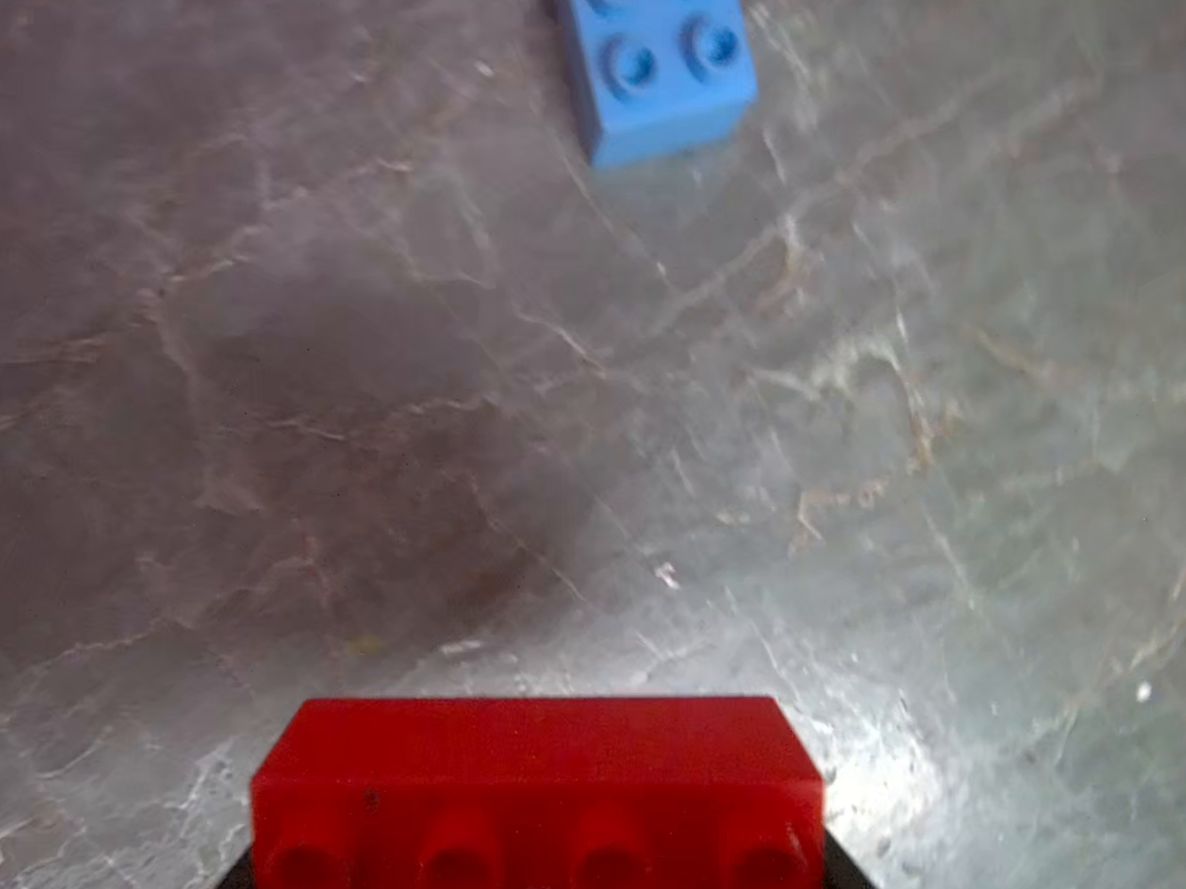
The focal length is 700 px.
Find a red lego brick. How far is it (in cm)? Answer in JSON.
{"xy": [535, 870], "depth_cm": 7.7}
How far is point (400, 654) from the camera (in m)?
0.152
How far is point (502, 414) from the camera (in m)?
0.152
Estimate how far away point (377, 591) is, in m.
0.152
